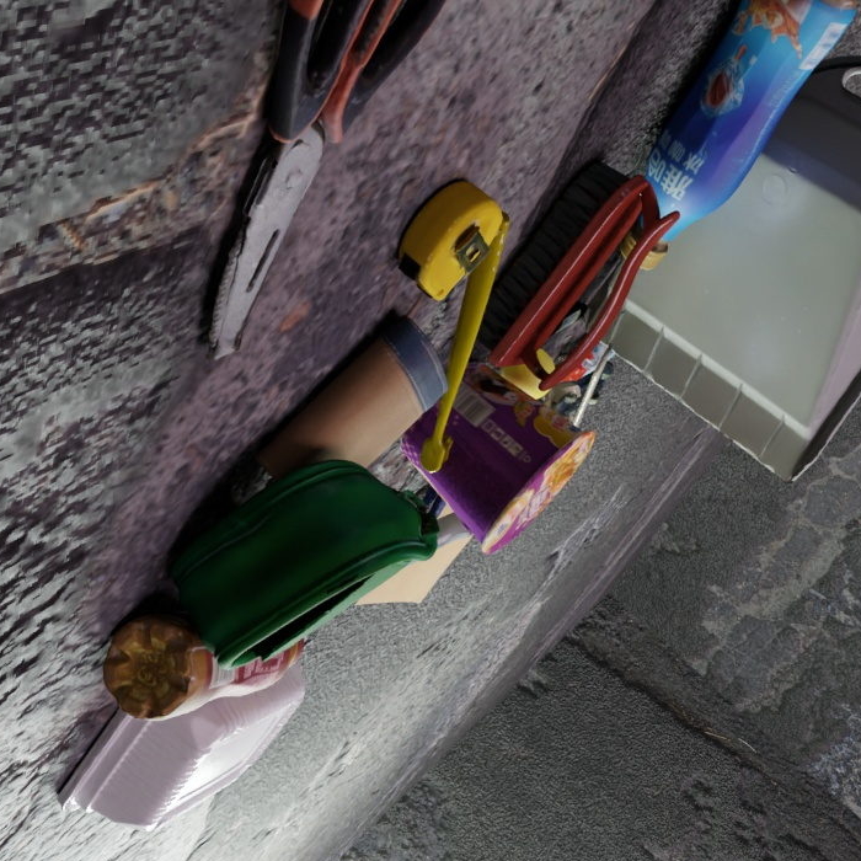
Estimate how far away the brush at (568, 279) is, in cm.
71.2
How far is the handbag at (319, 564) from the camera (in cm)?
63.0
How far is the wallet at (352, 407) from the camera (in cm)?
63.9
